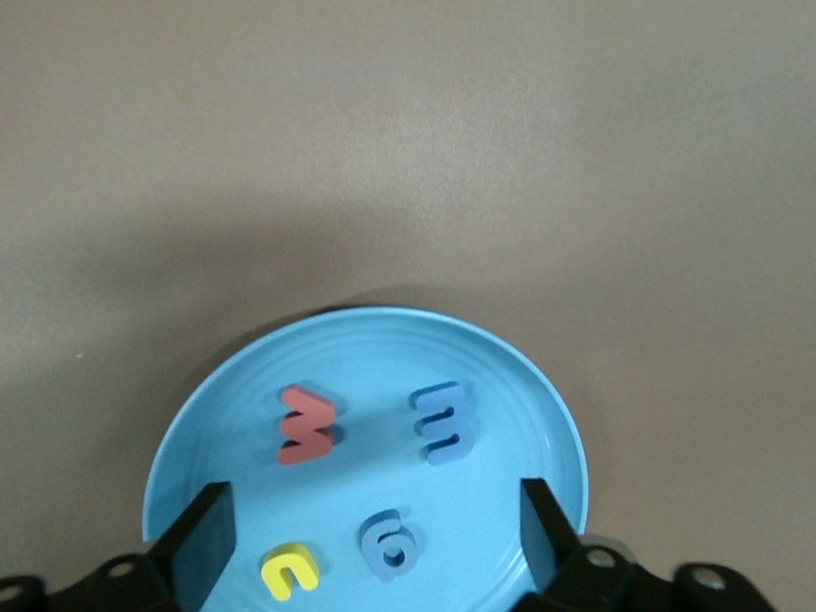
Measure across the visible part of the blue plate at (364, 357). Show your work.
Actual span ≈ 18.6 cm
Edges: (154, 459), (584, 459)
Span in the image = 584 - 154 = 430 px
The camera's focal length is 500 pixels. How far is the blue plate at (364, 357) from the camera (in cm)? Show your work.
Depth = focal length × actual span / span in the image = 500 × 18.6 / 430 = 21.6 cm
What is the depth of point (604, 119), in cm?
22.6
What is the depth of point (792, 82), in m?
0.236
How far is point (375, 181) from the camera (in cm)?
21.7
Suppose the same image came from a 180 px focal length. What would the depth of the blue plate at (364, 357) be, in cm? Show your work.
Depth = focal length × actual span / span in the image = 180 × 18.6 / 430 = 7.8 cm
